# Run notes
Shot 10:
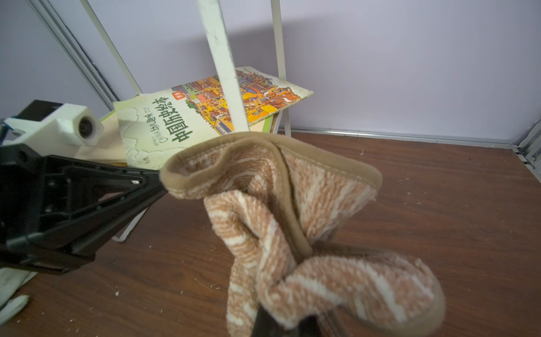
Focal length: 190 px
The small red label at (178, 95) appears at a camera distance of 29 cm.
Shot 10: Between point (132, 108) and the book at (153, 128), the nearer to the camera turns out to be the book at (153, 128).
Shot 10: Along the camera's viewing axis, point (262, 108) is 23 cm out.
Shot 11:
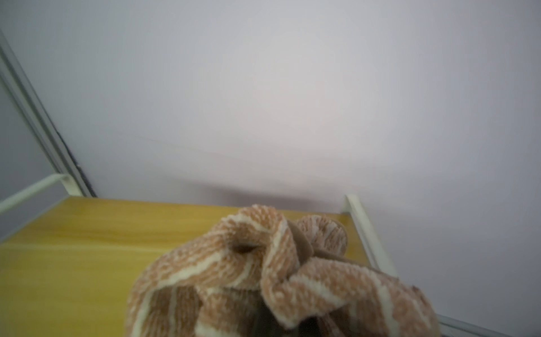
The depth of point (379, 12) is 22 cm.
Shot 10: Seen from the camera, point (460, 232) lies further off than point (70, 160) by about 15 cm.
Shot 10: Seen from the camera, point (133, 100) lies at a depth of 28 cm.
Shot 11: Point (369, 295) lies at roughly 6 cm from the camera.
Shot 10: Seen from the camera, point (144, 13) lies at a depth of 44 cm.
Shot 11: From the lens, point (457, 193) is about 29 cm away.
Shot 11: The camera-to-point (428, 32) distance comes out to 22 cm.
